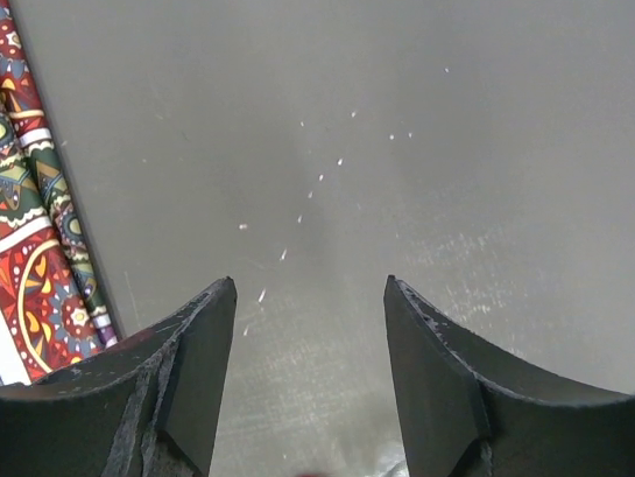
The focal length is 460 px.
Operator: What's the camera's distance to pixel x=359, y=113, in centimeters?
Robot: 26.0 centimeters
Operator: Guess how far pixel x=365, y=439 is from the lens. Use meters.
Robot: 0.269 meters
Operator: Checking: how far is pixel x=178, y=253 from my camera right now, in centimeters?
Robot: 27.1 centimeters
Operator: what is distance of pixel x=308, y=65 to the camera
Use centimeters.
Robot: 26.1 centimeters
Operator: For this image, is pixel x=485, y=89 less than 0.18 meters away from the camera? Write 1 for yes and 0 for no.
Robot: 0
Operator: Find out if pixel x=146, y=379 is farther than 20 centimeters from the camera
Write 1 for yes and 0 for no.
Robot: 0
